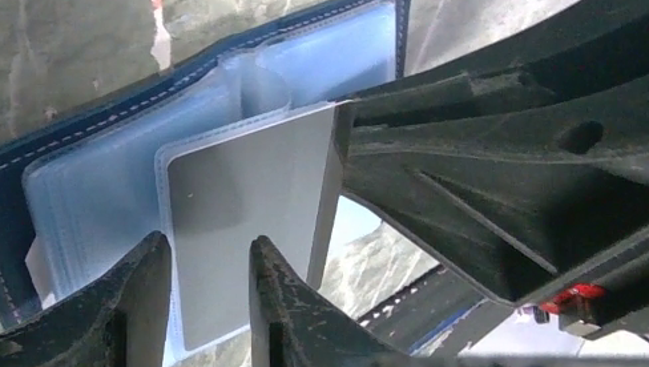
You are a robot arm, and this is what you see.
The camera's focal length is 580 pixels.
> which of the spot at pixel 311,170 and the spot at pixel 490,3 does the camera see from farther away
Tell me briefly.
I'd go with the spot at pixel 490,3.
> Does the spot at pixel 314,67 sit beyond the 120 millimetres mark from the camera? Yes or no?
Yes.
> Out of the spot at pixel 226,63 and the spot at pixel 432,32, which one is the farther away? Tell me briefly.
The spot at pixel 432,32, it's more distant.
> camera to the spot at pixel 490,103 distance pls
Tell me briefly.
164 millimetres.
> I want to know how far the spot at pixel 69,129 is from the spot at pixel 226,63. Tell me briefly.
Approximately 47 millimetres.
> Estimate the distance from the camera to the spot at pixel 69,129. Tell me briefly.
Depth: 132 millimetres.
